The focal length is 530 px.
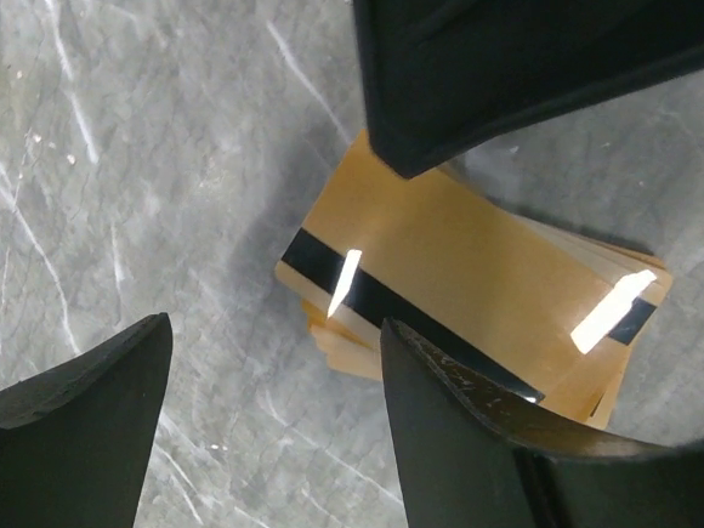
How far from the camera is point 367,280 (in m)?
0.157

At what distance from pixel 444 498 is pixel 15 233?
0.188 m

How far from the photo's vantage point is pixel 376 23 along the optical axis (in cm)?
9.4

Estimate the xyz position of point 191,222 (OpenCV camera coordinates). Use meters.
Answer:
(-0.055, -0.014, 0.176)

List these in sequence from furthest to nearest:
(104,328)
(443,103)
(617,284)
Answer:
1. (104,328)
2. (617,284)
3. (443,103)

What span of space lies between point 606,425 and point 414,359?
8.5 centimetres

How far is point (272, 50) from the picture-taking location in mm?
155

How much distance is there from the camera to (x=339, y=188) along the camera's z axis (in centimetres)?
15.2

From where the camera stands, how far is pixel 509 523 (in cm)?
6.4

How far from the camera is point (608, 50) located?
8.0 cm

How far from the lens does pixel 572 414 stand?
155 mm

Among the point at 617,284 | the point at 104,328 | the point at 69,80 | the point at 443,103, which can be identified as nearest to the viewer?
the point at 443,103

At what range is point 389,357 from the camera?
5.54 inches

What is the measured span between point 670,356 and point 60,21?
0.215m

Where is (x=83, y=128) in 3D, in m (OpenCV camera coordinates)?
(-0.095, -0.048, 0.175)

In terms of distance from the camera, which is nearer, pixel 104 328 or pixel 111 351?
pixel 111 351

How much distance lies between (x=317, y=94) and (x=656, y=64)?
99 mm

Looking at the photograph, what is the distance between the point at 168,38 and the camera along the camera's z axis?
16.1cm

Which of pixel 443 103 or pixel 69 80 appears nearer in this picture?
pixel 443 103

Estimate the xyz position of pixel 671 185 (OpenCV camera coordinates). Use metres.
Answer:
(0.082, -0.020, 0.143)

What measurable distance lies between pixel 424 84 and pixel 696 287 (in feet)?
0.327

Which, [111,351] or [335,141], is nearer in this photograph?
[111,351]

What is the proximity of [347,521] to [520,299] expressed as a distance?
0.107 m
